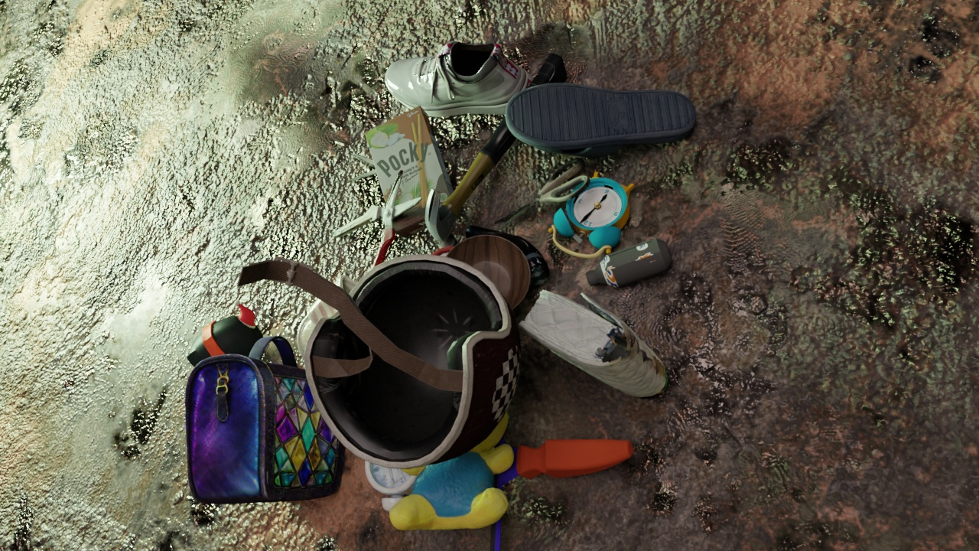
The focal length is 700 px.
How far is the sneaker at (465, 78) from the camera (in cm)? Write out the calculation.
Opposite edges: (384, 81), (529, 74)
True span across the line of sight ≈ 22.6 cm
Apparent span = √((529 − 384)² + (81 − 74)²) = 145 px
Depth = focal length × true span ÷ apparent span = 700 × 22.6 ÷ 145 = 109.1 cm
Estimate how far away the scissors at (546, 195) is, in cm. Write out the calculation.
Opposite edges: (499, 223), (579, 158)
True span across the line of sight ≈ 14.7 cm
Apparent span = √((579 − 499)² + (223 − 158)²) = 103 px
Depth = focal length × true span ÷ apparent span = 700 × 14.7 ÷ 103 = 99.9 cm
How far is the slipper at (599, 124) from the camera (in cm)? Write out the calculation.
Opposite edges: (504, 115), (693, 129)
True span across the line of sight ≈ 26.9 cm
Apparent span = √((693 − 504)² + (129 − 115)²) = 190 px
Depth = focal length × true span ÷ apparent span = 700 × 26.9 ÷ 190 = 99.1 cm
